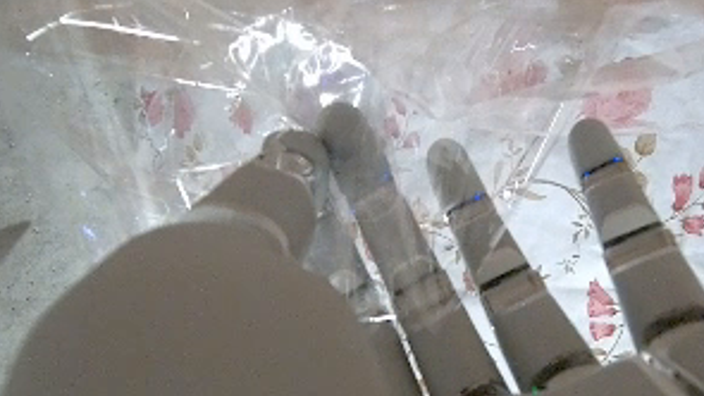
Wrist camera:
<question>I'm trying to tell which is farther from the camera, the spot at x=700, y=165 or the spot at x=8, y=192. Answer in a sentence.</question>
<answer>Seen from the camera, of the spot at x=700, y=165 and the spot at x=8, y=192 the further one is the spot at x=8, y=192.</answer>
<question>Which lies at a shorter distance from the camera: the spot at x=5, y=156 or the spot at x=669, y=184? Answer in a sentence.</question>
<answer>Of the two, the spot at x=5, y=156 and the spot at x=669, y=184, the one nearest the camera is the spot at x=669, y=184.</answer>
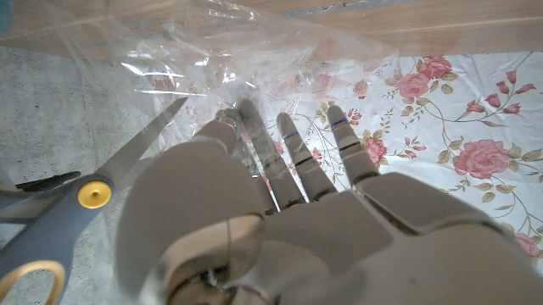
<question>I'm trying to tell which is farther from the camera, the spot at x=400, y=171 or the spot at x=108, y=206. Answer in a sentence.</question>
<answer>Seen from the camera, of the spot at x=400, y=171 and the spot at x=108, y=206 the further one is the spot at x=108, y=206.</answer>
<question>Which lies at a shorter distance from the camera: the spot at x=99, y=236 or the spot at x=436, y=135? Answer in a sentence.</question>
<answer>Of the two, the spot at x=99, y=236 and the spot at x=436, y=135, the one nearest the camera is the spot at x=436, y=135.</answer>
